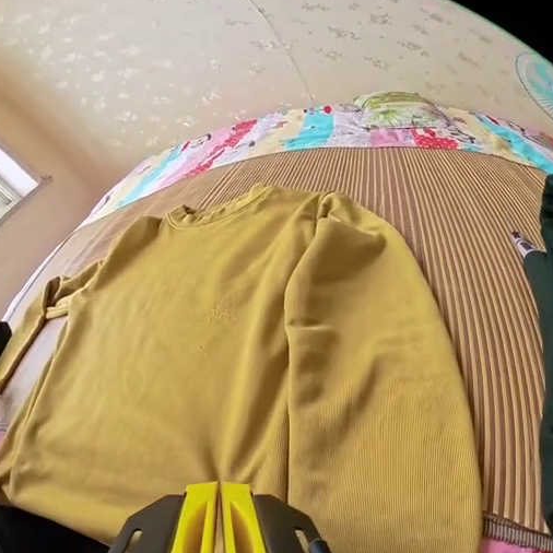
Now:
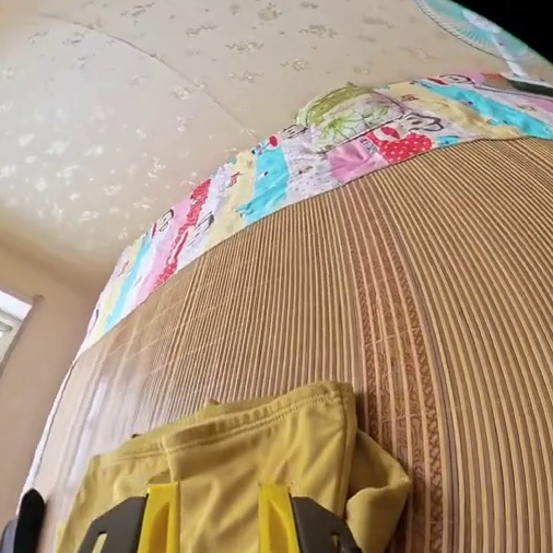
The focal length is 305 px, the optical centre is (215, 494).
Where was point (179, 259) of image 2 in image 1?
[214, 162]
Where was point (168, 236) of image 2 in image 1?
[202, 151]
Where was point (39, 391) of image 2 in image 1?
[20, 265]
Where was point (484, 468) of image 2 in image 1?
[438, 268]
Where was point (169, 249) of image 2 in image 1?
[202, 158]
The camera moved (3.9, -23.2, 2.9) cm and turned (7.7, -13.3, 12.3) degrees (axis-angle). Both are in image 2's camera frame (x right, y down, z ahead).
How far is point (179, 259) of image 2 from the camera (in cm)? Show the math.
Same point in image 1: (214, 162)
Lens distortion: too large to triangulate
Depth by eye ≈ 66.1 cm
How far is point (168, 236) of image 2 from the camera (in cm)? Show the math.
Same point in image 1: (202, 151)
Lens distortion: too large to triangulate
Depth by eye ≈ 84.0 cm
